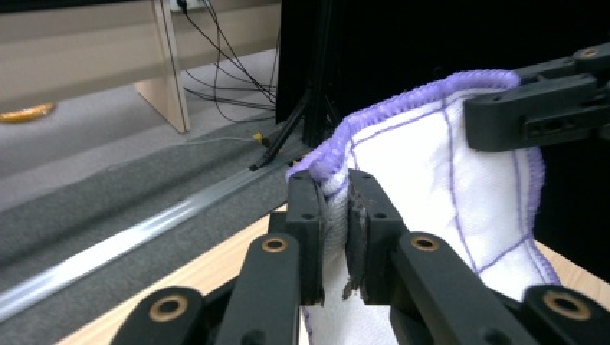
point (376, 255) distance from the metal floor rail located at (135, 240): 48.7 inches.
less depth (the metal floor rail located at (135, 240) vs point (131, 109)): The metal floor rail located at (135, 240).
3D distance between point (209, 281) and point (236, 249): 2.0 inches.
point (435, 204) depth: 5.2 inches.
Distance (point (161, 250), point (131, 109)): 39.5 inches.
